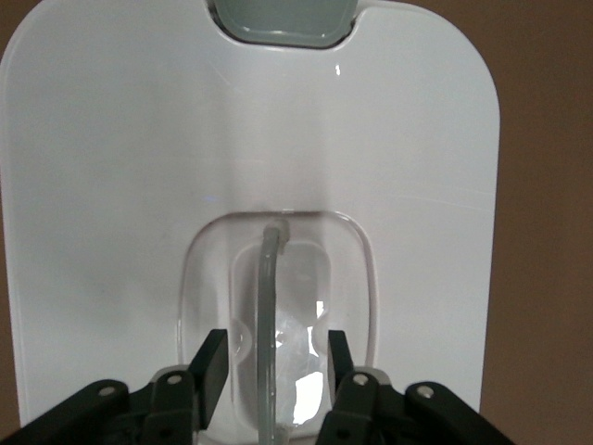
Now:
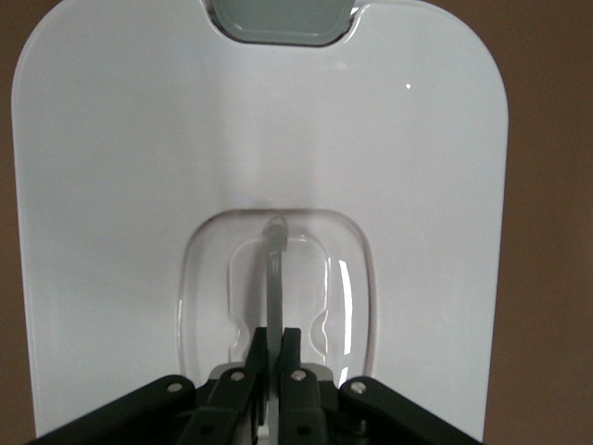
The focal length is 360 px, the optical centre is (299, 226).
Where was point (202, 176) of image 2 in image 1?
[211, 175]
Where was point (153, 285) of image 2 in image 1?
[157, 297]
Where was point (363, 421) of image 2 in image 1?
on the gripper
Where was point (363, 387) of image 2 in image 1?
on the gripper
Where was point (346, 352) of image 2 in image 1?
hidden
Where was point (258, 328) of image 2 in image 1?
moved
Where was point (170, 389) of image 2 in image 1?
on the gripper
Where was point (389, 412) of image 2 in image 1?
on the gripper
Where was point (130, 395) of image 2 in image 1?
on the gripper
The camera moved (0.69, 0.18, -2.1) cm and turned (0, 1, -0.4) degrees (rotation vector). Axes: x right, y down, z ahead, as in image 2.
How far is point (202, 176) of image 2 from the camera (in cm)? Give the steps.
In image 1: (211, 175)
Lens distortion: small
With the camera's turn undone = (211, 175) rotated by (0, -1, 0.4) degrees = (205, 174)
Parallax in x = 205 - 202 = 3 px, too small to triangulate
Estimated depth ≈ 18.1 cm
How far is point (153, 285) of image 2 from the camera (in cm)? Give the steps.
In image 1: (157, 297)
Lens distortion: small
With the camera's turn undone = (157, 297) rotated by (0, -1, 0.4) degrees = (149, 296)
Parallax in y = 296 - 285 = 11 px
Pixels from centre = 296 - 226 = 70 px
Depth = (focal length * move down - pixels from centre * move ahead) / parallax = (360 * 0.18 - 70 * (-2.1)) / 11 = (64.8 - (-147)) / 11 = 211.8 / 11 = 19.3 cm
